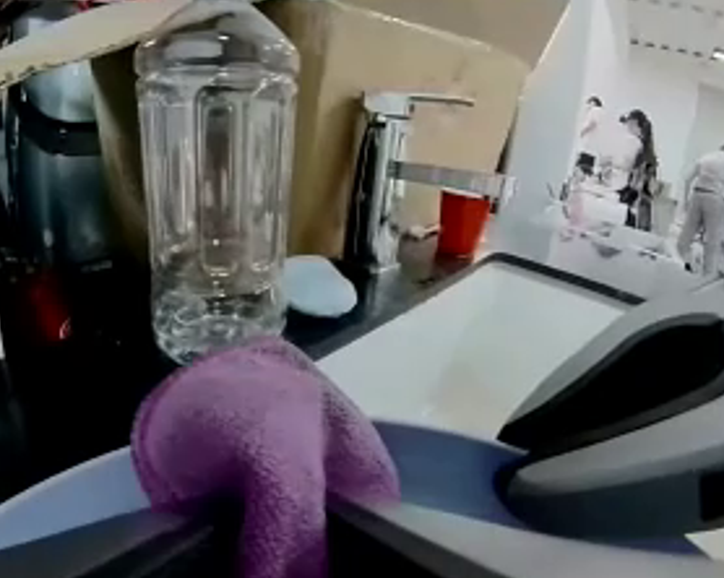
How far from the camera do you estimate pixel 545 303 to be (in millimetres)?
442

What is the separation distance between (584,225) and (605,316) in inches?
35.35

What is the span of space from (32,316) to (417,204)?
67.3 cm

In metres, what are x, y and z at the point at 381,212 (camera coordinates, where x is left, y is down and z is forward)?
(-0.020, -0.074, 0.382)

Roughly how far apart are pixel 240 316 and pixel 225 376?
0.367 ft

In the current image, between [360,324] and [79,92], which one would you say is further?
[79,92]

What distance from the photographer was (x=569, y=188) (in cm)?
127.1

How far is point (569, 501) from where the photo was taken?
0.104 metres

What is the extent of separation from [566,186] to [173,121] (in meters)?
1.382

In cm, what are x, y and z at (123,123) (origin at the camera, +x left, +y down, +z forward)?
(34.3, -25.4, 49.1)

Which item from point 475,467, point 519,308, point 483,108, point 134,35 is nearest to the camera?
point 475,467

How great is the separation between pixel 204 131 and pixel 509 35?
766mm

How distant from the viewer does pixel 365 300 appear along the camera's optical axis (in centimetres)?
33.5

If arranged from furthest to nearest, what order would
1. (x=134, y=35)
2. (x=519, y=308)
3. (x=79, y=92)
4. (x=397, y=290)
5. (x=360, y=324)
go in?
(x=79, y=92), (x=519, y=308), (x=397, y=290), (x=360, y=324), (x=134, y=35)

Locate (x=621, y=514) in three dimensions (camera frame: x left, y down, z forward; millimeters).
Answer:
(-76, 62, 97)

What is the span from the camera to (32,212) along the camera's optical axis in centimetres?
88.0

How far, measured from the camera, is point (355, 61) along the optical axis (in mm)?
335

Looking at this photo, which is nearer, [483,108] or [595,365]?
[595,365]

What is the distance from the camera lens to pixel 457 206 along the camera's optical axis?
48.7 cm

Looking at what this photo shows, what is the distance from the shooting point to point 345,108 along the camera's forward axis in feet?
1.154

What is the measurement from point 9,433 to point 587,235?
4.408 feet

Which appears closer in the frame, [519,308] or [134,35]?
[134,35]

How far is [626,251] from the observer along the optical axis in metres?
1.107
